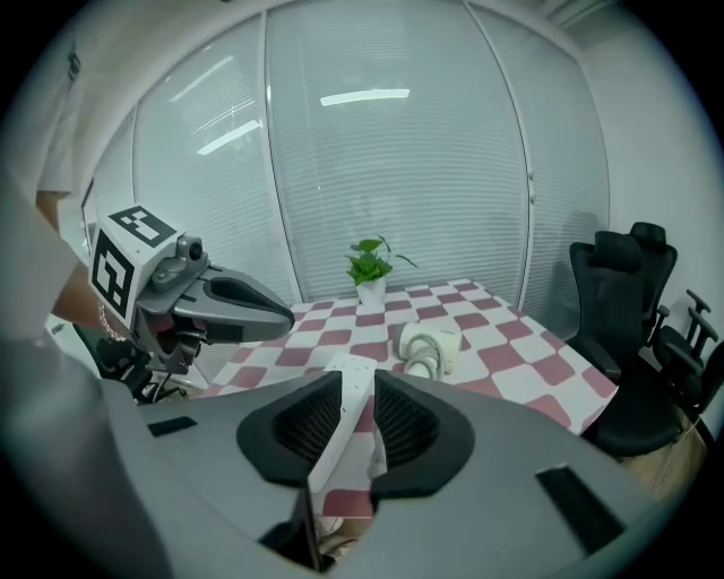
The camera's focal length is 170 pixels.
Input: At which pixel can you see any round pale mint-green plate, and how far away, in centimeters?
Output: I don't see any round pale mint-green plate in this image.
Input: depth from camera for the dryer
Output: 25.9 cm.
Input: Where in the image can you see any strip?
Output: 346,435
